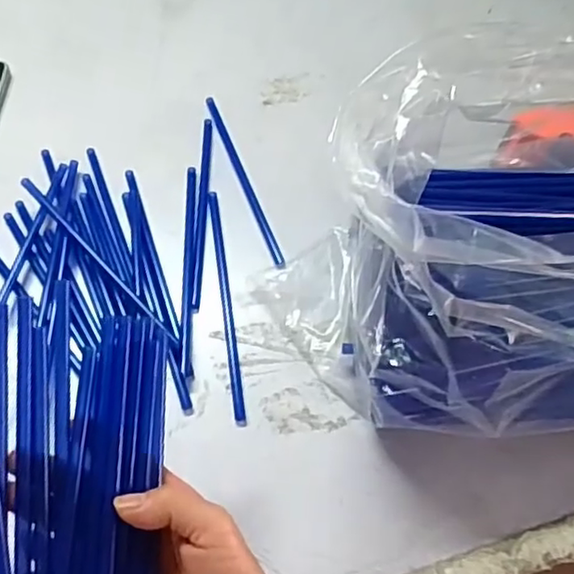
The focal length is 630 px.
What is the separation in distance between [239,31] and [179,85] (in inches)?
4.40

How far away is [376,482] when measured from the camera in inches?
17.83

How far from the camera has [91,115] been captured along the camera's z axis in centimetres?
62.9

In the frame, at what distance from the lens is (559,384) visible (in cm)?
36.2

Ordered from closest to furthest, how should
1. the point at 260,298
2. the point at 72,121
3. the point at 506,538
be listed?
the point at 506,538
the point at 260,298
the point at 72,121

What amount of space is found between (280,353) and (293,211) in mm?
140

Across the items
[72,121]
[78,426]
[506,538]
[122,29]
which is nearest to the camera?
[78,426]

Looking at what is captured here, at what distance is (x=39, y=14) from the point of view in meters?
0.72

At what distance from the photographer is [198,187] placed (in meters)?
0.58

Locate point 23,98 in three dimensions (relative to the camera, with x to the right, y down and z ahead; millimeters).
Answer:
(-278, -199, 631)

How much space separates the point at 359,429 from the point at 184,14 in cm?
52.9

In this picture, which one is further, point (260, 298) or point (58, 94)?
point (58, 94)

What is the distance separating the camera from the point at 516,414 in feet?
1.23

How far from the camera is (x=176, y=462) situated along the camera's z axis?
0.45 m

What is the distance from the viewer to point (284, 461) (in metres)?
0.46

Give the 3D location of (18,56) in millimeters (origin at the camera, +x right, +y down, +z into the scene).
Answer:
(-301, -258, 668)

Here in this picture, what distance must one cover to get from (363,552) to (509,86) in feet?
1.01

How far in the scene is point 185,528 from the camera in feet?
1.01

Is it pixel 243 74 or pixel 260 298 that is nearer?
pixel 260 298

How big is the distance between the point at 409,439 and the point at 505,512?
76mm

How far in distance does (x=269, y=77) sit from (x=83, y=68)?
0.676ft

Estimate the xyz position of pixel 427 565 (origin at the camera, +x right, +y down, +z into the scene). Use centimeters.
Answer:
(9.0, 18.2, 42.7)

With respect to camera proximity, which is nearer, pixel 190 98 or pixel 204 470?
pixel 204 470
